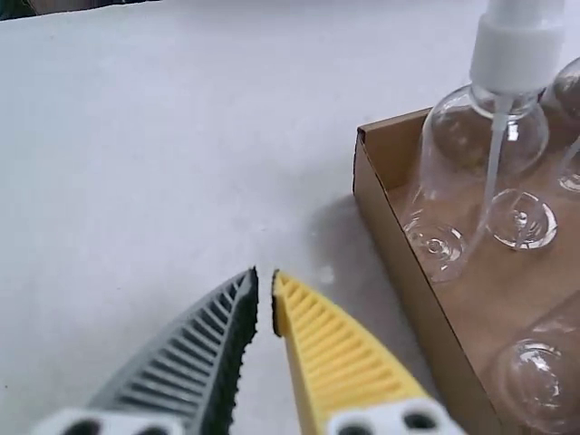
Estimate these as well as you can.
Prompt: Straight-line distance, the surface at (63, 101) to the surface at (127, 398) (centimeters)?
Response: 29.4 centimeters

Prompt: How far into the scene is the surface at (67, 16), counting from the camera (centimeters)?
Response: 38.1 centimeters

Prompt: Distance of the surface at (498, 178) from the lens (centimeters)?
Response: 14.9 centimeters

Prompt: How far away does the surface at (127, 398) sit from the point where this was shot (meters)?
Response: 0.080 meters

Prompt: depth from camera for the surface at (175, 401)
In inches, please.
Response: 3.2 inches

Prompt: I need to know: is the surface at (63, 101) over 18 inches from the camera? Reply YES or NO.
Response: NO

